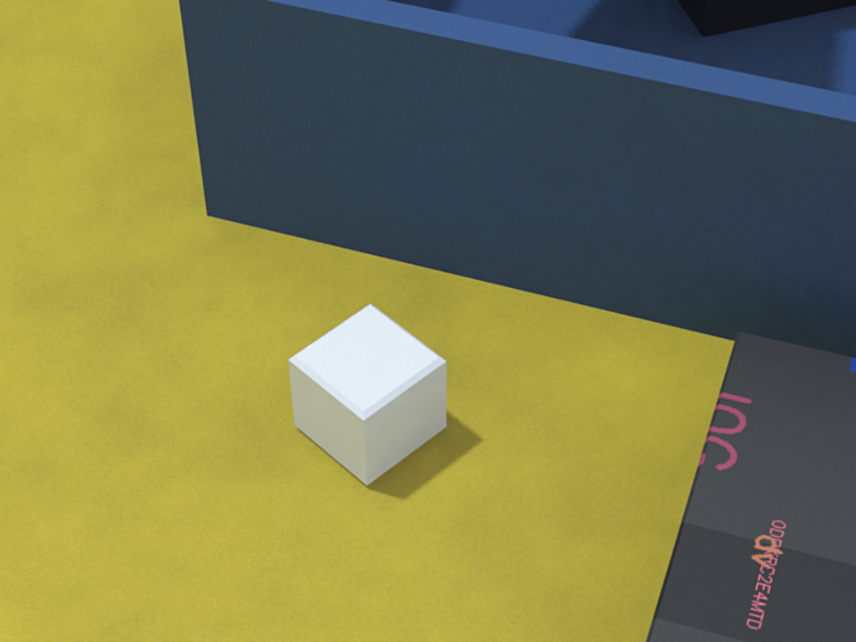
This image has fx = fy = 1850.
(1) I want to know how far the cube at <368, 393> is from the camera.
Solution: Approximately 41.0 centimeters.
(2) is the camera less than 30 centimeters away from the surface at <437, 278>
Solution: No.
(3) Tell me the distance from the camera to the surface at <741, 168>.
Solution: Approximately 41.6 centimeters.
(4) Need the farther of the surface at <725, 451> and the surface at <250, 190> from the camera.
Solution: The surface at <250, 190>.
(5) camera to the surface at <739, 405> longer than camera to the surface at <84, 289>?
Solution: No.
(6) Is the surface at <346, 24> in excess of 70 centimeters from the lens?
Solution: No.
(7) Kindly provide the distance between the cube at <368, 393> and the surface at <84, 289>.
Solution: Approximately 9.8 centimeters.
